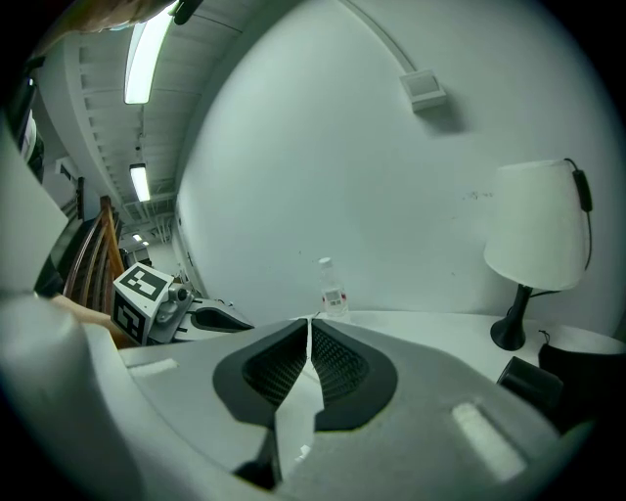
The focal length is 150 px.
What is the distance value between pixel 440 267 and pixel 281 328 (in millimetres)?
409

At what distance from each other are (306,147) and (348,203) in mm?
234

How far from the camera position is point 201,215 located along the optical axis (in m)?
1.27

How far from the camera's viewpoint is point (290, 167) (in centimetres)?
48.9

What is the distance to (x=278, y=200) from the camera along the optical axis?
57.1cm

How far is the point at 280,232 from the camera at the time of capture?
0.62 metres

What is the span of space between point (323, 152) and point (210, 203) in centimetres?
106.8

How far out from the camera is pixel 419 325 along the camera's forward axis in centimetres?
32.3

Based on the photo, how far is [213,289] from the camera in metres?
1.84

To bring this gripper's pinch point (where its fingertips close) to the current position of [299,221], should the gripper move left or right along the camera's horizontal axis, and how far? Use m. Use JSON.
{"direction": "left", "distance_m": 0.038}

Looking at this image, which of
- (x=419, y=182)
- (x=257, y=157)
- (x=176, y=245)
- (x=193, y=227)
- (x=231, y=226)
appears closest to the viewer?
(x=419, y=182)

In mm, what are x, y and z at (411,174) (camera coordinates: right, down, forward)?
(234, -175, 289)

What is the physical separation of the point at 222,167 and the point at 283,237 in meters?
0.66

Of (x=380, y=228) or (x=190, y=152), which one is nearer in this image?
(x=380, y=228)

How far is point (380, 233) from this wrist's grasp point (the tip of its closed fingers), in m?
0.35

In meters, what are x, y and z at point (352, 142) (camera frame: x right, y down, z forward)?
(0.109, -0.288, 0.341)

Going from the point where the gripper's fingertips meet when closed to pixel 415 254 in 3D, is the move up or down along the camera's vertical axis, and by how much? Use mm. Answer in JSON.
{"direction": "up", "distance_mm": 38}

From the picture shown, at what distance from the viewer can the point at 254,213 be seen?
69.4 centimetres

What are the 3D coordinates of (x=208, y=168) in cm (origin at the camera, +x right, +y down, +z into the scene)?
(-79.0, -61.4, 91.5)

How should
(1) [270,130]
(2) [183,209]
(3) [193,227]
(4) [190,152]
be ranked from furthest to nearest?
(2) [183,209] > (3) [193,227] > (4) [190,152] > (1) [270,130]

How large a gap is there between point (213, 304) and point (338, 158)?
455 millimetres

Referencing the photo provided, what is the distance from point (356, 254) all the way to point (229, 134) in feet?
3.04

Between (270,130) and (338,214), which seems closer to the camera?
(338,214)

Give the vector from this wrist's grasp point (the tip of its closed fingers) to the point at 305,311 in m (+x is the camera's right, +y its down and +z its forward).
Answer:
(-0.024, 0.252, 0.580)

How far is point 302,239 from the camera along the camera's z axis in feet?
1.83

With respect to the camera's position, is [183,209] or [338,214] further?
[183,209]

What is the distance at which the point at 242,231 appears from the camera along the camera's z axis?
0.83 metres
